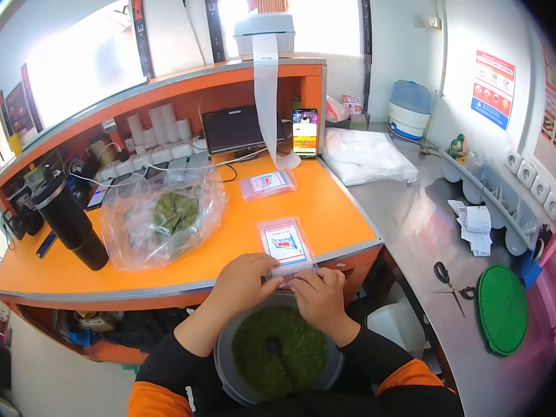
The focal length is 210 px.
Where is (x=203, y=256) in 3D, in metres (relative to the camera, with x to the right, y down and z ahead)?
(-0.145, 0.095, 0.392)

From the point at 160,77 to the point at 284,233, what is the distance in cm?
76.7

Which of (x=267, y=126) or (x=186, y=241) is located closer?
(x=186, y=241)

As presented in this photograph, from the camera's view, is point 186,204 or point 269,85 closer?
point 186,204

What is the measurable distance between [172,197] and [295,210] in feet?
1.167

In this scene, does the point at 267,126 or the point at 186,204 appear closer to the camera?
the point at 186,204

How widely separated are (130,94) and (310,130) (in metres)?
0.522

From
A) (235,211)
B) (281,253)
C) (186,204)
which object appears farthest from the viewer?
(235,211)

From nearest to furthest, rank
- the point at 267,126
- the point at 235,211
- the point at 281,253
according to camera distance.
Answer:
1. the point at 281,253
2. the point at 235,211
3. the point at 267,126

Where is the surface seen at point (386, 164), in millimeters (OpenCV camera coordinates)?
(353, -142, 616)

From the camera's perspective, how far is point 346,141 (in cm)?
68.1

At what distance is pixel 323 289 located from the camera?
0.319 meters

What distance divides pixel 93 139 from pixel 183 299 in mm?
792

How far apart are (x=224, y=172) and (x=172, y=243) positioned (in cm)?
28.5

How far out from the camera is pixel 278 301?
0.491m

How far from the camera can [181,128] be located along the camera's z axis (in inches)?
29.15

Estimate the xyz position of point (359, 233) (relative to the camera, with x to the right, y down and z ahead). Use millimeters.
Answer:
(325, 99, 807)

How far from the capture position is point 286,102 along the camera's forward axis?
720mm

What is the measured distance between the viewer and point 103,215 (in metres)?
0.316

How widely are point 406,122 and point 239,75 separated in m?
0.872

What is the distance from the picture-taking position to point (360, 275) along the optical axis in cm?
48.4

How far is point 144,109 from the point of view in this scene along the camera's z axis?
648 millimetres

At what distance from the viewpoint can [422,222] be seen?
1.592 ft
